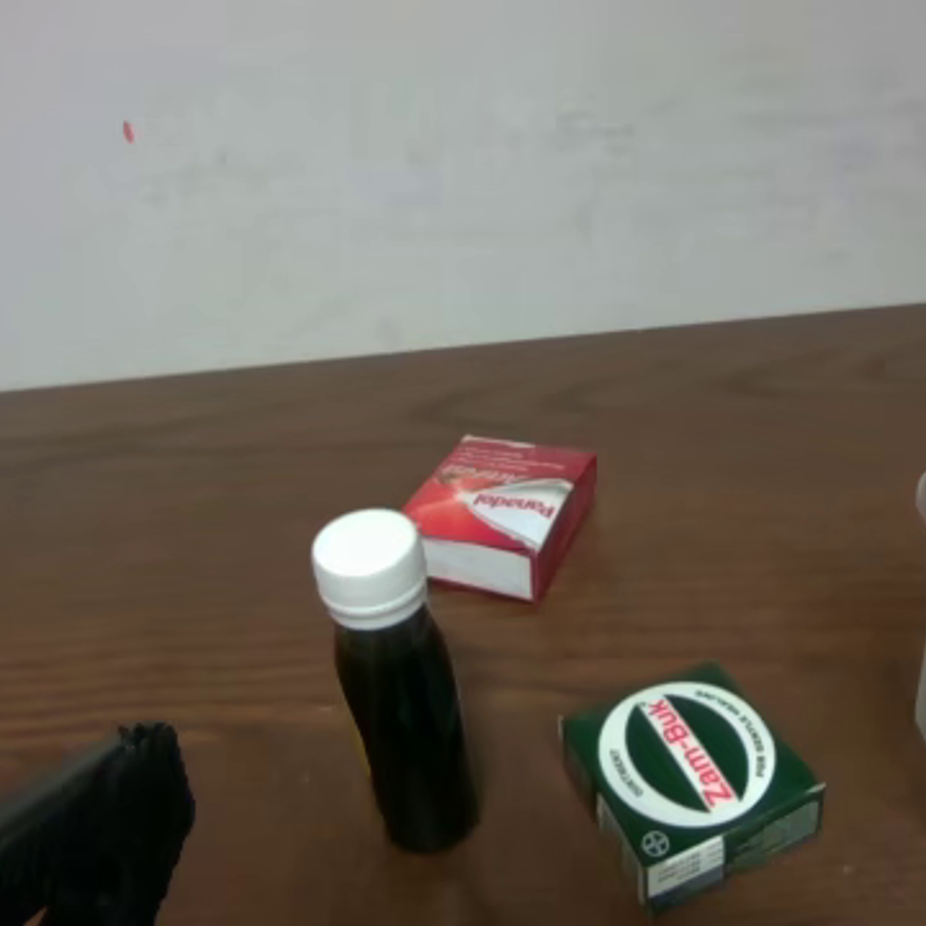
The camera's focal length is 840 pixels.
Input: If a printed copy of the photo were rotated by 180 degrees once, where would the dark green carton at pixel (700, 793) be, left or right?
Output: Left
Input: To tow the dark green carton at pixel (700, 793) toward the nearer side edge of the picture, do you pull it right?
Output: Yes
